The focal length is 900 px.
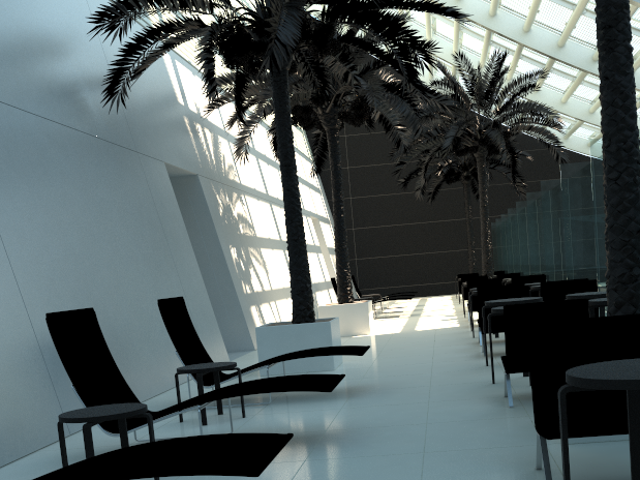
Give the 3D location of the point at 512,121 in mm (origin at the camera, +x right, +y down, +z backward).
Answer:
(5118, -3109, -24401)

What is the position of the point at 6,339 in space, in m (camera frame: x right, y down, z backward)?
(-2.64, 0.85, -7.75)

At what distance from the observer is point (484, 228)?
2507 centimetres

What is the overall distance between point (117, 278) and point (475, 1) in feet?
52.8

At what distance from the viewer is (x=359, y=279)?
36991 millimetres

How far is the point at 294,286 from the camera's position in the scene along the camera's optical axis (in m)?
12.4

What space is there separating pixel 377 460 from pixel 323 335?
19.4 feet

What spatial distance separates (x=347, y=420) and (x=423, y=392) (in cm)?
151

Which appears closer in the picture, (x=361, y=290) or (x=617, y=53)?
(x=617, y=53)

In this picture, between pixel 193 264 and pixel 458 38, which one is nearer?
pixel 193 264

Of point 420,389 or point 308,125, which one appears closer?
point 420,389

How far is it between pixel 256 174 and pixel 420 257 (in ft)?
50.0

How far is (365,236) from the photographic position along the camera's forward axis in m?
37.0

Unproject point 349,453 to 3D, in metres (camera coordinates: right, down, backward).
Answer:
(0.21, 1.49, -6.18)

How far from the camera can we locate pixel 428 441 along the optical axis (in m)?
6.36

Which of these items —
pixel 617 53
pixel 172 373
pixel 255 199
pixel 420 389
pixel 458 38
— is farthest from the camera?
pixel 458 38

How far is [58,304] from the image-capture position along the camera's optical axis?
29.5 ft

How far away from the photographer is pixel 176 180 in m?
16.6

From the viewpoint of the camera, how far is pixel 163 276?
41.3ft

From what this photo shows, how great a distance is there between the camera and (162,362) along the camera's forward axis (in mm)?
11315

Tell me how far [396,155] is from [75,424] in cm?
1768

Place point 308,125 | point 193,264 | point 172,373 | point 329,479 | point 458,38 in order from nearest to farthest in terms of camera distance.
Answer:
point 329,479 → point 172,373 → point 193,264 → point 308,125 → point 458,38

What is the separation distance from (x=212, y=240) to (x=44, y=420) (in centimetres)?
881
